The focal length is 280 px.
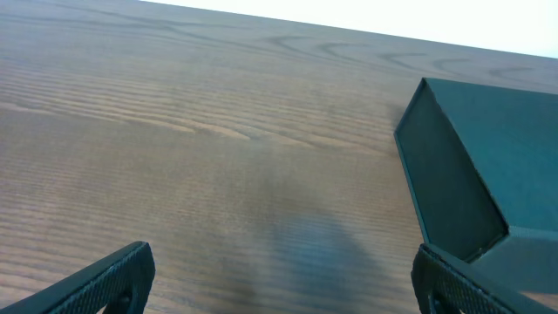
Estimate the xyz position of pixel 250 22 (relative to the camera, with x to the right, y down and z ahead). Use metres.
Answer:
(-0.058, -0.256, 0.535)

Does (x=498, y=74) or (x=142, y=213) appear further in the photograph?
(x=498, y=74)

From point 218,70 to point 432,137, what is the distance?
293mm

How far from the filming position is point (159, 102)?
0.344m

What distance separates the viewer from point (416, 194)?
0.913 feet

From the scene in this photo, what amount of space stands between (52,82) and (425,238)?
45.6 cm

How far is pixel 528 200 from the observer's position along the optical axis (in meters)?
0.182

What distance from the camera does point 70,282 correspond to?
65 millimetres

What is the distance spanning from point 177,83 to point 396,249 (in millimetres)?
324

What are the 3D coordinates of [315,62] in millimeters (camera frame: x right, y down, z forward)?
(54, -152, 454)

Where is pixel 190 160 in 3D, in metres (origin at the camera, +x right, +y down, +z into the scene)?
(-0.092, 0.003, 0.287)

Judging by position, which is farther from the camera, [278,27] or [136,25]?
[278,27]

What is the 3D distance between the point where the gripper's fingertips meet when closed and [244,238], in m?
0.147

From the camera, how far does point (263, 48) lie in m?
0.468

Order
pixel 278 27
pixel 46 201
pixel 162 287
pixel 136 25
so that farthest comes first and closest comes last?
pixel 278 27
pixel 136 25
pixel 46 201
pixel 162 287

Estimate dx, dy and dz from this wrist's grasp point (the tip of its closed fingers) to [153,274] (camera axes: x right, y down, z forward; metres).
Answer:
(-0.044, 0.008, 0.004)

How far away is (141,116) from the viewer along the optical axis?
323 mm

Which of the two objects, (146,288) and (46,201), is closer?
(146,288)

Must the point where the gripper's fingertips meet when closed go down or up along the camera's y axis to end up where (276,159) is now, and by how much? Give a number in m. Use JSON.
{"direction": "up", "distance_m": 0.032}

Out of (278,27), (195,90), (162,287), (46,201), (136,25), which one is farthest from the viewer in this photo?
(278,27)

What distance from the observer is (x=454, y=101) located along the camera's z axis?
0.840 ft

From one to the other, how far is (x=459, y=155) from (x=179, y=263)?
23.1cm

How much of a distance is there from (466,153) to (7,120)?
43.8 cm

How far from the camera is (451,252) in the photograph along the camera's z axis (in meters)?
0.214

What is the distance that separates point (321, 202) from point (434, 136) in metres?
0.120

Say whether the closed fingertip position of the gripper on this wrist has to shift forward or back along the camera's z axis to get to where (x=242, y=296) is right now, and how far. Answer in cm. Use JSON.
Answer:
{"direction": "forward", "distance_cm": 10.9}

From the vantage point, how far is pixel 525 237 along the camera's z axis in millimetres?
167
